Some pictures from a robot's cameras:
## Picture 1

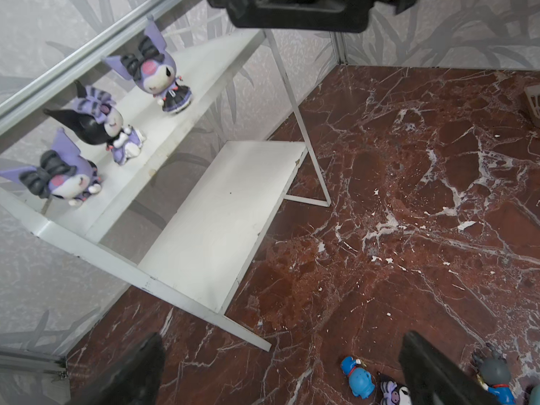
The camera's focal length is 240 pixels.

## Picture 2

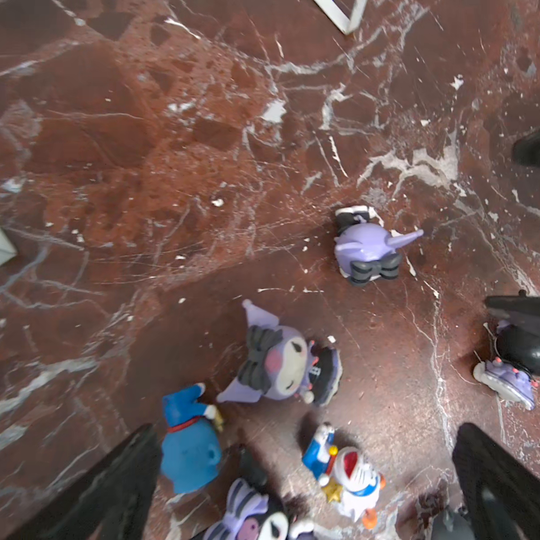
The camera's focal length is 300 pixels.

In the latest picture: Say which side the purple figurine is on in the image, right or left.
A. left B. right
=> B.
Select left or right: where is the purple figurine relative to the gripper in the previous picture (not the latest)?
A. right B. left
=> B.
